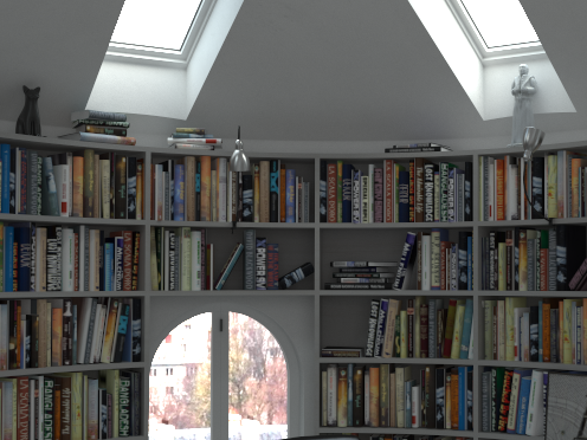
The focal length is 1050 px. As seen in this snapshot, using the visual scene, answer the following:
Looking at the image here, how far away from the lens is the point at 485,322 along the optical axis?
223 inches

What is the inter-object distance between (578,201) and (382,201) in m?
1.15

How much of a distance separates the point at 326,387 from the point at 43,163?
6.34ft

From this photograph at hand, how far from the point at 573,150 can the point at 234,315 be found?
27.5 metres

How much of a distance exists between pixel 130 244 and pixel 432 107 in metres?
1.83

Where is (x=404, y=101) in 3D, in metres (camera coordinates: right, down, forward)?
(0.63, -0.67, 5.94)

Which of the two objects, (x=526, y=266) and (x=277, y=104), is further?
(x=277, y=104)

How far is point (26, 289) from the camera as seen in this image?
542cm

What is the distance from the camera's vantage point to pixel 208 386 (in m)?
32.0

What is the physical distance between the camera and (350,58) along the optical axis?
18.8 ft

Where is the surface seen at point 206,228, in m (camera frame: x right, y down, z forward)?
(-0.50, 0.05, 6.16)

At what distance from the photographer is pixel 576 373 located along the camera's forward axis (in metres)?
5.27

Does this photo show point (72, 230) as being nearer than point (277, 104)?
Yes

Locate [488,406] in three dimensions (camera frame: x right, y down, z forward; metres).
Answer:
(1.06, 1.01, 5.61)

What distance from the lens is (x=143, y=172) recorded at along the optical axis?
5.79 metres

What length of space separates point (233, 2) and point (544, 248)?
6.78 feet

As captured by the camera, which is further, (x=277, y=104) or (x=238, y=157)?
(x=277, y=104)

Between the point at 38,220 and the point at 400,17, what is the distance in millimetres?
2093

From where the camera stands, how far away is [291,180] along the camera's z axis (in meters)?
5.97

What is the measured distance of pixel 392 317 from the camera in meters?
5.87

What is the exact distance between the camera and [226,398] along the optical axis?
6283 mm
